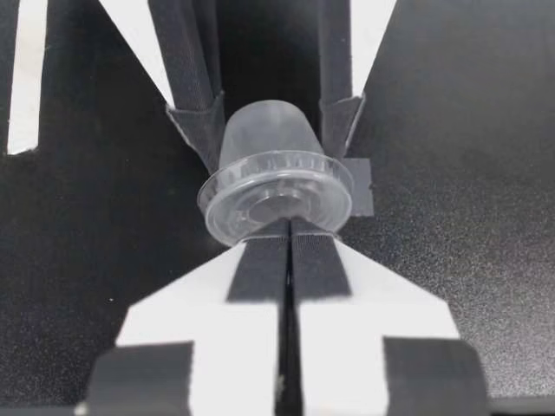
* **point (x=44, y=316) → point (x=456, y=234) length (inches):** 5.2
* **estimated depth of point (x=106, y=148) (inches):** 7.0
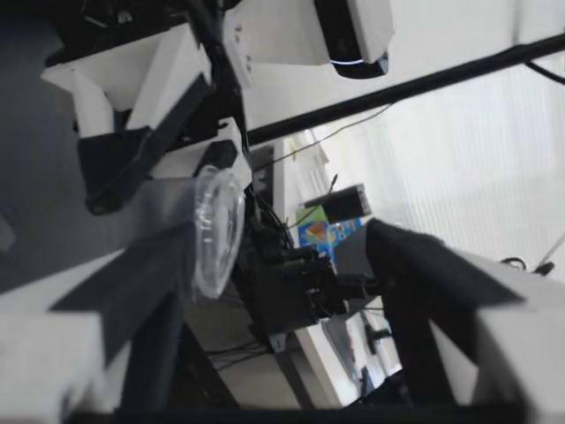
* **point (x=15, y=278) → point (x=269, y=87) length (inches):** 21.6
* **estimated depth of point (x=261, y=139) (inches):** 32.0
